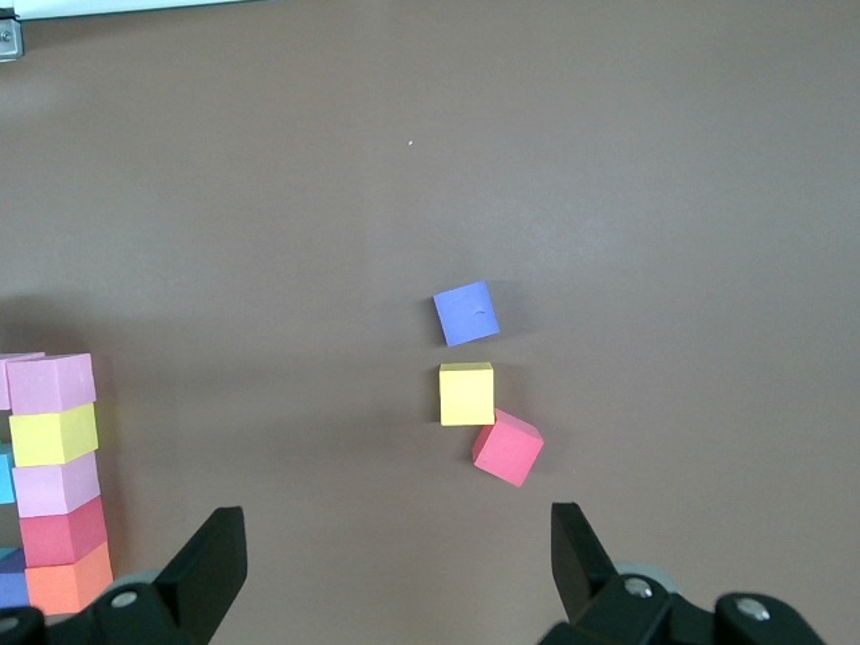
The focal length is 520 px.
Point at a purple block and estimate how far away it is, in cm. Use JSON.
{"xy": [51, 383], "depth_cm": 59.9}
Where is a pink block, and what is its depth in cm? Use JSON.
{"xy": [505, 450], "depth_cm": 58.7}
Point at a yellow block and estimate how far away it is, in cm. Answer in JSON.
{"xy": [464, 382], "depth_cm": 57.9}
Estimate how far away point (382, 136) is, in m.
0.617
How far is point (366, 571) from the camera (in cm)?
66.3
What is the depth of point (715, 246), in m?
0.607
